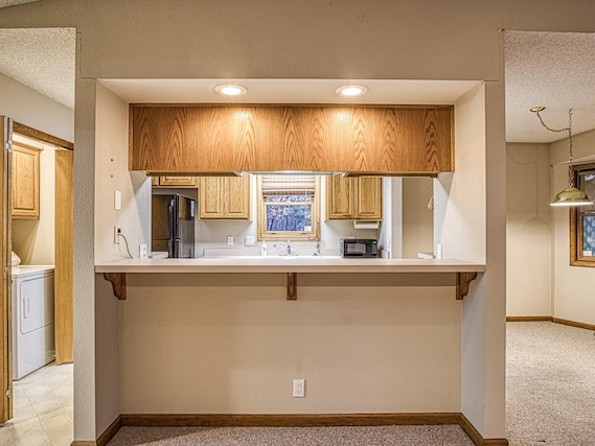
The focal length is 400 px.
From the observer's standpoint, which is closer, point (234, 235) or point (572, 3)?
point (572, 3)

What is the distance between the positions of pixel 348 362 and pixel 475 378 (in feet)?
2.49

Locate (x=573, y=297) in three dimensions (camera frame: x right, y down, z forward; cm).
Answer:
(355, 95, 504)

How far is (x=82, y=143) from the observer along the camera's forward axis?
7.41ft

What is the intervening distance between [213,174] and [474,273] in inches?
71.6

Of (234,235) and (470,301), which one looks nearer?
(470,301)

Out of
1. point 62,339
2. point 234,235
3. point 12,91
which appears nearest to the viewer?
point 12,91

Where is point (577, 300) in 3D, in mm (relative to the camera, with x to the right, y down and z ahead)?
(3568, 985, 4984)

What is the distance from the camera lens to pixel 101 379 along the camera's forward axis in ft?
7.70

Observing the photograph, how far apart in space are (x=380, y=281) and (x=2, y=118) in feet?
8.76

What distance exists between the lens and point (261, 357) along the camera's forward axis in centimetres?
257

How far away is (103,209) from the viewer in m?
2.35

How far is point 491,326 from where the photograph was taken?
222cm

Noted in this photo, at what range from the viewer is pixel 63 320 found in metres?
3.78

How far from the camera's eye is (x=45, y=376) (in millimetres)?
3504

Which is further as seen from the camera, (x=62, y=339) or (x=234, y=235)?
(x=234, y=235)

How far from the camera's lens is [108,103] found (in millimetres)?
2396

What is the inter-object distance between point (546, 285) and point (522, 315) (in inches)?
20.7

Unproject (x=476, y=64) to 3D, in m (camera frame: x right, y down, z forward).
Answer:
(1.00, -0.89, 2.21)

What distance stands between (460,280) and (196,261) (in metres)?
1.60

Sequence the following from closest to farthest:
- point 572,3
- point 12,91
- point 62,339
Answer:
point 572,3 → point 12,91 → point 62,339

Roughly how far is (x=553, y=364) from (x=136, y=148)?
159 inches

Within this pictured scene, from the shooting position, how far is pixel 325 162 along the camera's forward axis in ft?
8.53
